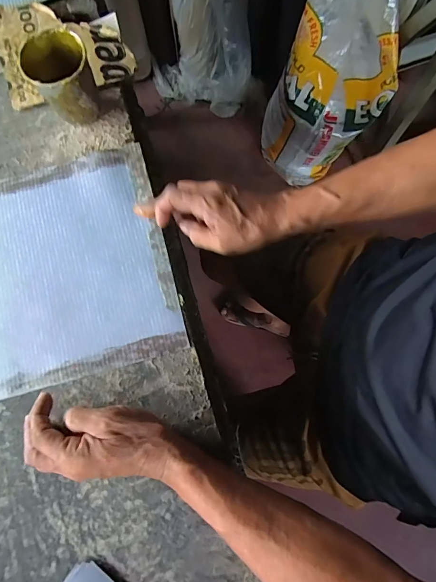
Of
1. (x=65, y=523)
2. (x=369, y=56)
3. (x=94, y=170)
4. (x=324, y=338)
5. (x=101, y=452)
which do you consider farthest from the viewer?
(x=369, y=56)

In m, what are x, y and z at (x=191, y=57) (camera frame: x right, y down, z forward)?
(-0.087, -0.765, 1.232)

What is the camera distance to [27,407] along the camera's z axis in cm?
39.6

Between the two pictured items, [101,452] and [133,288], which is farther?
[133,288]

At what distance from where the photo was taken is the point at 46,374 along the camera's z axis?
1.314 feet

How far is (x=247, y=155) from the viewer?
133.0 cm

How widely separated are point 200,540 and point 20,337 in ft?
0.917

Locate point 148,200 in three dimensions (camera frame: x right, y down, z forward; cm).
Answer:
(-8.1, -10.5, 43.8)

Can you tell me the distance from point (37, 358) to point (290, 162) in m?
1.044

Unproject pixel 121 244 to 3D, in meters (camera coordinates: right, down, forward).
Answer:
(-0.111, -0.053, 0.430)

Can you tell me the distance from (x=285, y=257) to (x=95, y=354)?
0.342 m

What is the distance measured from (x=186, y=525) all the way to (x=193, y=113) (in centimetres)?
127.7

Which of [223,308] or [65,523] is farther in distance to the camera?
[223,308]

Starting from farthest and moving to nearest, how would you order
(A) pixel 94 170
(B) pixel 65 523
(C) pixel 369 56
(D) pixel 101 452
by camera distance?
(C) pixel 369 56 → (A) pixel 94 170 → (B) pixel 65 523 → (D) pixel 101 452

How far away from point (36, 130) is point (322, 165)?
3.154 ft

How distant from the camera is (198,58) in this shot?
1232 mm

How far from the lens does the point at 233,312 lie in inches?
45.00

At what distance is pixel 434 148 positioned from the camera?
358mm

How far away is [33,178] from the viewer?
0.451 m

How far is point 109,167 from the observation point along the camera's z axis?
1.464 feet

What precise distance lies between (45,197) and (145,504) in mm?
357

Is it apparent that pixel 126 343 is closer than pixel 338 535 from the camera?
No

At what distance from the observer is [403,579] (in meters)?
0.288
